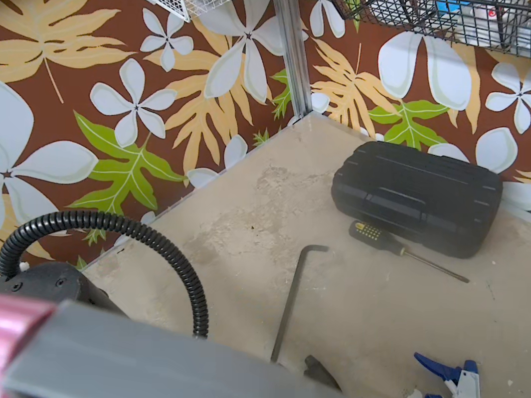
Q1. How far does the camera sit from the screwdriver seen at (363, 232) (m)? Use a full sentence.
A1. The depth of the screwdriver seen at (363, 232) is 0.547 m.

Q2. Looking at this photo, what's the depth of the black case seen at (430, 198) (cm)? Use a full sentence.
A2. The black case seen at (430, 198) is at a depth of 50.5 cm.

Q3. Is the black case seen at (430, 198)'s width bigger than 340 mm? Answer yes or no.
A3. No

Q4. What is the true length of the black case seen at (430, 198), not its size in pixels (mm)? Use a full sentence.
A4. Lengthwise, the black case seen at (430, 198) comes in at around 243 mm.

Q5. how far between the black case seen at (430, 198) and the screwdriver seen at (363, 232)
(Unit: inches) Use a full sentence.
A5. In the real scene, the black case seen at (430, 198) and the screwdriver seen at (363, 232) are separated by 4.4 in, point to point.

